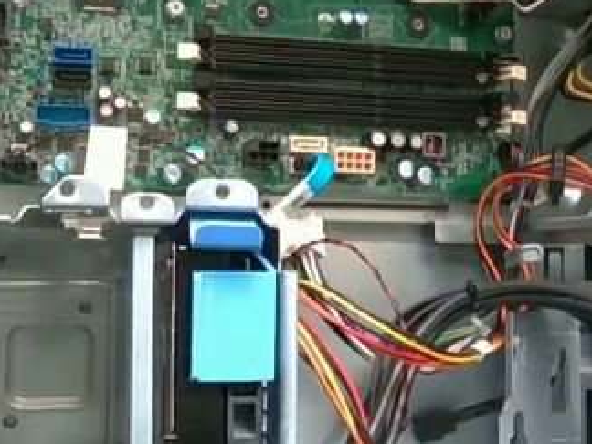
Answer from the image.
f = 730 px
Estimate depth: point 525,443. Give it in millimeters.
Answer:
It's 305 mm away.
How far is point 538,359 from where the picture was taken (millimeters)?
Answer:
It's roughly 305 mm from the lens.
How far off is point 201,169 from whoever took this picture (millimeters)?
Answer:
Its depth is about 310 mm.
